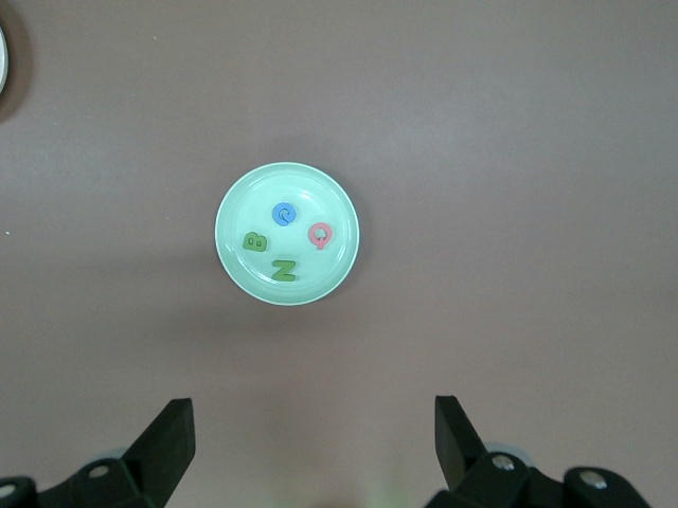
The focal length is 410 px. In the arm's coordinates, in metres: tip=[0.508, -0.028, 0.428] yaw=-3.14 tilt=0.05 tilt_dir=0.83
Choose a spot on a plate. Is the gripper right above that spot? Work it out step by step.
Plate: at (288, 230)
Where the gripper would land: (340, 252)
Offset right in the picture: about -0.075 m
Offset up in the picture: about 0.032 m
Picture right, in the arm's axes = (cos(yaw), sin(yaw)) = (cos(-3.14), sin(-3.14)) = (-1.000, -0.002)
Picture up, in the arm's axes = (-sin(yaw), cos(yaw)) = (0.002, -1.000)
Move = offset right * picture right + offset up * picture up = -0.075 * (-1.000, -0.002) + 0.032 * (0.002, -1.000) = (0.075, -0.032) m
New position = tip + move = (0.508, -0.028) + (0.075, -0.032) = (0.583, -0.060) m
Distance to move = sqrt(0.075^2 + (-0.032)^2) = 0.082 m
Lined up (within 0.02 m)? 0.082 >= 0.02, so no
